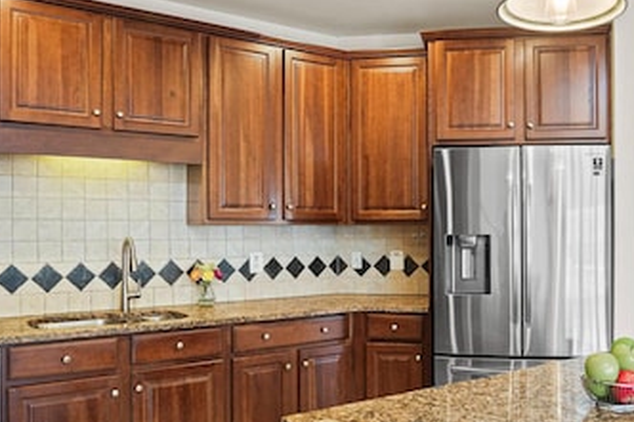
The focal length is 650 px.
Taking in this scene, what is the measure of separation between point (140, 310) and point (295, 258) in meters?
1.04

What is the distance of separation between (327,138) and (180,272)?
3.88ft

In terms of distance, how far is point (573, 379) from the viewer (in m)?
1.86

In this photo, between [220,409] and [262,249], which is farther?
[262,249]

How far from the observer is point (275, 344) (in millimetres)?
3492

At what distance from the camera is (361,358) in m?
3.74

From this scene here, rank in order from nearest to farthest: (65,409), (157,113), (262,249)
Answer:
(65,409) < (157,113) < (262,249)

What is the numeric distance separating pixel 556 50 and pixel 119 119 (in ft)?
7.62

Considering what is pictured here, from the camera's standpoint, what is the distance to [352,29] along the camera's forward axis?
14.1 ft

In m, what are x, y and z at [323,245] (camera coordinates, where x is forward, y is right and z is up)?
(4.39, 0.06, -0.24)

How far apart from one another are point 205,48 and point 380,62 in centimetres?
106

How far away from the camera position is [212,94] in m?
3.65

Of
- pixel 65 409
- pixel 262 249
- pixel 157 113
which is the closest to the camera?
pixel 65 409

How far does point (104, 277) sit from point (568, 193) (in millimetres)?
2525

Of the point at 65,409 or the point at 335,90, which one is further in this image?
the point at 335,90

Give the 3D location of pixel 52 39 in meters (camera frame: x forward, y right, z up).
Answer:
(3.25, -1.22, 0.80)

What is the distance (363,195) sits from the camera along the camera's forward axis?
158 inches

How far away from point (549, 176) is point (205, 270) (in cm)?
202

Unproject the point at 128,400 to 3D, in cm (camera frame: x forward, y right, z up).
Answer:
(309, -86, -88)

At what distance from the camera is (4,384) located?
2.81m

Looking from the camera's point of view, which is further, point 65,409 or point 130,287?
point 130,287

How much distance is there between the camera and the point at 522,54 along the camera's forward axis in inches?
139

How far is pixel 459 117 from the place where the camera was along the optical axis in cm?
361
